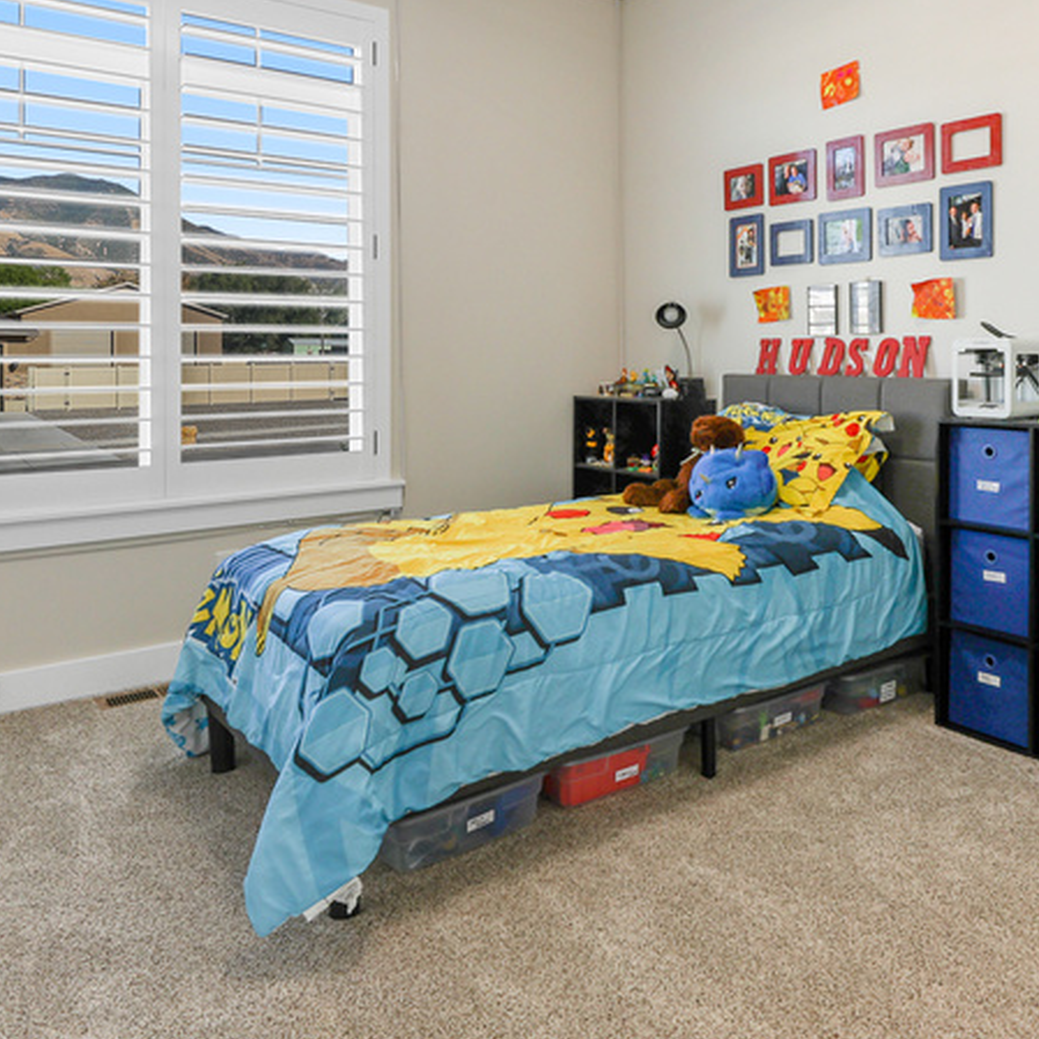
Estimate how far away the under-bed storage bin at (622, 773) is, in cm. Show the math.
Edge pixels: (544, 793), (680, 750)
Real size: about 36.8 cm
Size in the image = sqrt((680 - 544)^2 + (793 - 750)^2) = 143 px
Focal length: about 1010 px
Depth = focal length * real size / size in the image = 1010 * 36.8 / 143 = 259.9 cm
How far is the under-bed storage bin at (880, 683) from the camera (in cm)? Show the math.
Edge pixels: (822, 702), (925, 671)
Real size: about 34.5 cm
Size in the image = sqrt((925 - 822)^2 + (702 - 671)^2) = 108 px
Depth = focal length * real size / size in the image = 1010 * 34.5 / 108 = 322.6 cm
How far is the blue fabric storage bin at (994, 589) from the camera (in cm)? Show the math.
Edge pixels: (989, 533), (989, 629)
Real size: about 28.9 cm
Size in the image = 629 - 533 = 96 px
Depth = focal length * real size / size in the image = 1010 * 28.9 / 96 = 304.1 cm
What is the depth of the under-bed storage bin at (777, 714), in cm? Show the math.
Edge pixels: (717, 734), (823, 697)
Real size: about 33.1 cm
Size in the image = sqrt((823 - 717)^2 + (734 - 697)^2) = 112 px
Depth = focal length * real size / size in the image = 1010 * 33.1 / 112 = 298.5 cm
